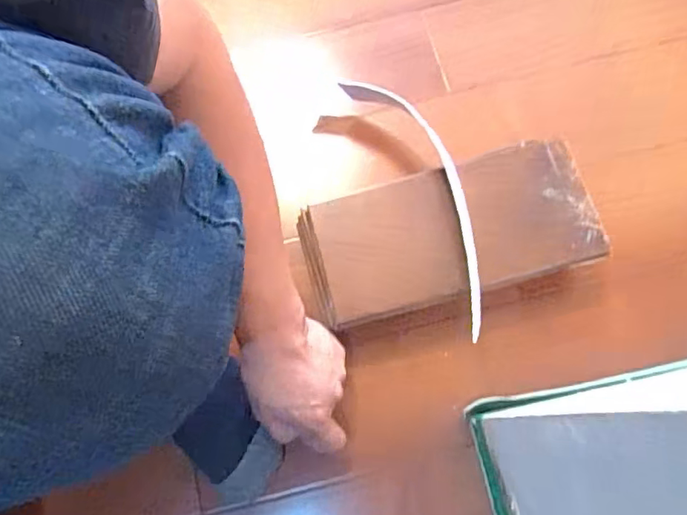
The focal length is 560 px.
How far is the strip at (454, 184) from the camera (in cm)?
53.2
